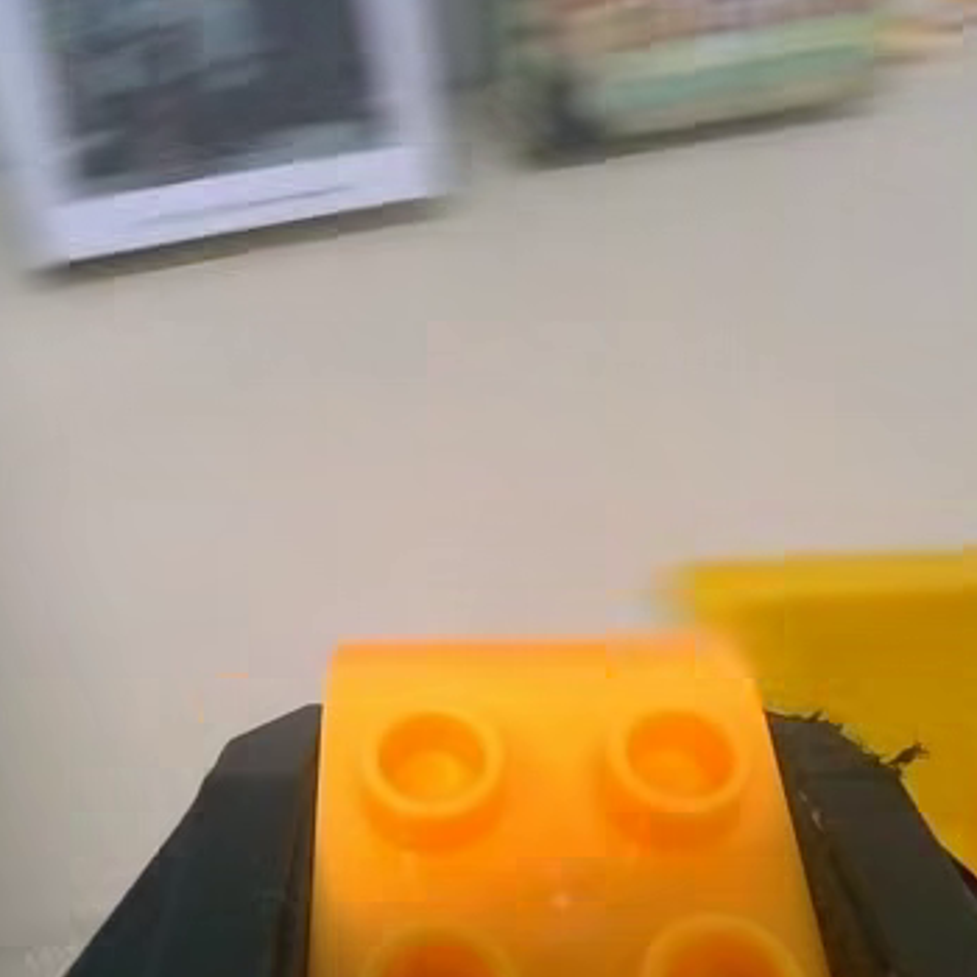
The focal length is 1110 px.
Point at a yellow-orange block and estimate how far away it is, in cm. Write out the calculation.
Pixel: (576, 944)
Opposite edges: (317, 909), (809, 900)
Size in the image = √((809 − 317)² + (909 − 900)²) = 492 px
True size ≈ 3.2 cm
Depth = focal length × true size / size in the image = 1110 × 3.2 / 492 = 7.2 cm
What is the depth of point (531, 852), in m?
0.073
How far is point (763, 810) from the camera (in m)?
0.075
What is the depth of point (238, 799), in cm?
7.7
